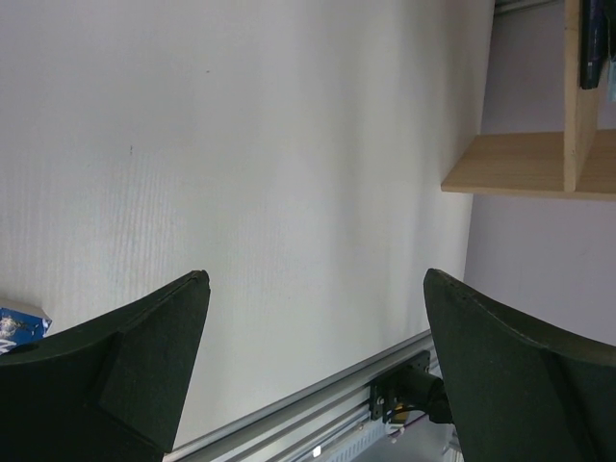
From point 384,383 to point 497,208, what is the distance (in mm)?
483

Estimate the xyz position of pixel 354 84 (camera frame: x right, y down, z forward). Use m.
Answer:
(0.054, -0.190, 0.483)

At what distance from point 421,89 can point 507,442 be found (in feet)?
2.008

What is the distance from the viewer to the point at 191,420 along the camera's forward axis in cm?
36.4

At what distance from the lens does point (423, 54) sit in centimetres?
60.5

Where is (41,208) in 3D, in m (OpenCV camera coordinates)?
(-0.184, -0.016, 0.253)

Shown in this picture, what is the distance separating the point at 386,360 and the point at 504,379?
595mm

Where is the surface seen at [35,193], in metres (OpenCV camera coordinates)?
(-0.186, -0.025, 0.249)

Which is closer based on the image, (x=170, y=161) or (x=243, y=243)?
(x=170, y=161)

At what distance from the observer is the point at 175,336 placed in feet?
0.379

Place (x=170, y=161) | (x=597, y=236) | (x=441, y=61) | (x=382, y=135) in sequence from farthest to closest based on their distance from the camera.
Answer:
(x=597, y=236) → (x=441, y=61) → (x=382, y=135) → (x=170, y=161)

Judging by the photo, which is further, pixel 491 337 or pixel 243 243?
pixel 243 243

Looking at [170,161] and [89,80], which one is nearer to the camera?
[89,80]

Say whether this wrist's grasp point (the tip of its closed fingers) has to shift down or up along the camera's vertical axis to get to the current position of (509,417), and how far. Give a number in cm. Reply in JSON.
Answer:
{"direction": "down", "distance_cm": 2.1}

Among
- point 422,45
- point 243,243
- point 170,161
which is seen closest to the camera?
point 170,161

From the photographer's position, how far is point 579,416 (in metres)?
0.060

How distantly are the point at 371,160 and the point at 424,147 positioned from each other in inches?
6.50

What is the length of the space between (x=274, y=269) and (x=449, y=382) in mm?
314

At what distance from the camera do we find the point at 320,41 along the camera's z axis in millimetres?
427

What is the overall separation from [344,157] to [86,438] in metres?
0.442

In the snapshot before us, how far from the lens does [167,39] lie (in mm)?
301

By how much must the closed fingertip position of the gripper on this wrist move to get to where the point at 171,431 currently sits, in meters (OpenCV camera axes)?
(-0.044, 0.042, -0.036)

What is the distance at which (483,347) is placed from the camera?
94mm

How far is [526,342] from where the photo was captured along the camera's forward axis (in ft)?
0.253

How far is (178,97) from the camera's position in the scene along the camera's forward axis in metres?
0.313

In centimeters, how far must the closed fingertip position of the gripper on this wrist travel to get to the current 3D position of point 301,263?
30.5

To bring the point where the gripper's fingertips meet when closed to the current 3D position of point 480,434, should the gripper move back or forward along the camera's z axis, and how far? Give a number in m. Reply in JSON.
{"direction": "back", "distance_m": 0.053}
